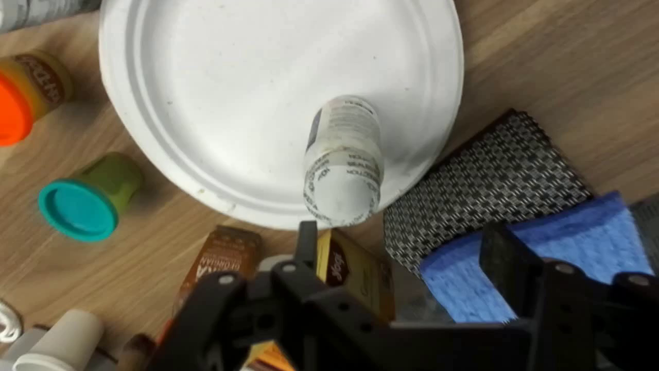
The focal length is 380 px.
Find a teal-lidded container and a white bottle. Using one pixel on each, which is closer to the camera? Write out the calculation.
Teal-lidded container: at (85, 199), depth ≈ 25.2 cm
White bottle: at (344, 164), depth ≈ 18.6 cm
Comparison: 18.6 < 25.2
Closer: white bottle
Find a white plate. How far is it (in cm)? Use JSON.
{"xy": [225, 70], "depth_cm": 24.5}
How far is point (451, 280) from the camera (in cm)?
22.2
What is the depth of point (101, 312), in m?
0.417
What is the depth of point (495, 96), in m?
0.241
